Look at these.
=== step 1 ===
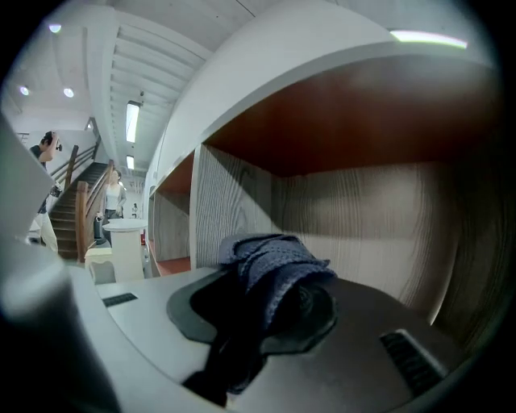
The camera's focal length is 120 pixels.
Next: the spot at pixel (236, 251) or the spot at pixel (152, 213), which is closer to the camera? The spot at pixel (236, 251)
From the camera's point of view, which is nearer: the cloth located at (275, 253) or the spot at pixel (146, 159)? The cloth located at (275, 253)
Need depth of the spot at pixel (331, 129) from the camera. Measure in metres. 0.067 meters
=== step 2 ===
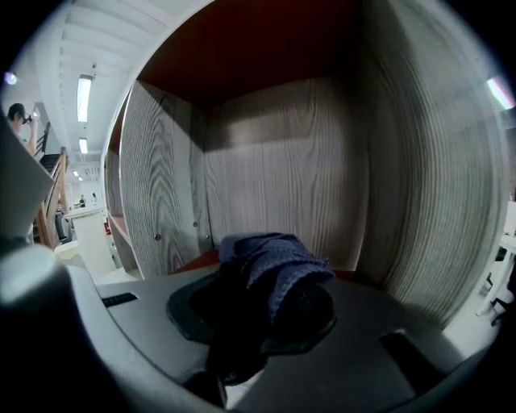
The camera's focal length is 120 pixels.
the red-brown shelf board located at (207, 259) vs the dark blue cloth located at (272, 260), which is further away The red-brown shelf board
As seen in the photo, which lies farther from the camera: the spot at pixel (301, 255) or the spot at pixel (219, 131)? The spot at pixel (219, 131)
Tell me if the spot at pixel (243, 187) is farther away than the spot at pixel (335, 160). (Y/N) Y
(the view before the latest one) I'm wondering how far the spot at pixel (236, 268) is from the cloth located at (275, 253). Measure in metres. 0.033 meters
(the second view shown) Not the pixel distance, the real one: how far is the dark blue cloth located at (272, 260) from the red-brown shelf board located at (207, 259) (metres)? 0.157 meters
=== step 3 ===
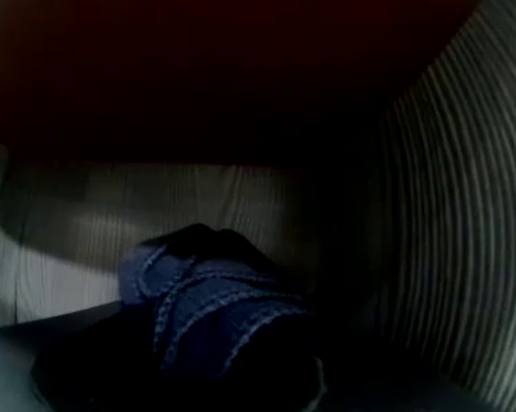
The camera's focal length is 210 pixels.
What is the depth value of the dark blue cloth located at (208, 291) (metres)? 0.094 meters
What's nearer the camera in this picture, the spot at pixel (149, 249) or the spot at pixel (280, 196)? The spot at pixel (149, 249)
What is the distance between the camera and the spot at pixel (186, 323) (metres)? 0.080 meters
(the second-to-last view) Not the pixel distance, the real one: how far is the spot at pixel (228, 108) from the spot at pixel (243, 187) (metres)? 0.139 meters
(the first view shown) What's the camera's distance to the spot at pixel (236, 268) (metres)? 0.089 meters
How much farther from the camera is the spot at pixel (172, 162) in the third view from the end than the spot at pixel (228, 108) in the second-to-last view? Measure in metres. 0.559 meters
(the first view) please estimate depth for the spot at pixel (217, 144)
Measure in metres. 0.092 meters
